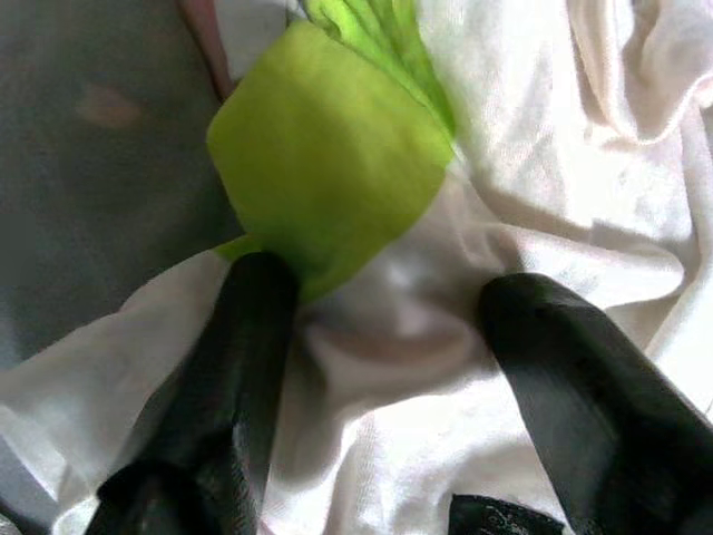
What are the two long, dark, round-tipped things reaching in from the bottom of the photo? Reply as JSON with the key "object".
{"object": "gripper fingers"}
The green cloth at (x=323, y=156) — depth? Measure in m.
approx. 0.09 m
Depth order question: does pixel (x=414, y=502) come after pixel (x=88, y=431) going away from the camera?
yes
Distance of the white cloth at (x=446, y=380) from the lens? Measure in m.
approx. 0.09 m
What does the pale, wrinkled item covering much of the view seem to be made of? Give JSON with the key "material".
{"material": "fabric"}
what depth is pixel (x=429, y=107) at
Measure in m.
approx. 0.10 m
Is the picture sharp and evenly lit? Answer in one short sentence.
No, it is rather blurry, with washed-out bright patches and dark shadows.
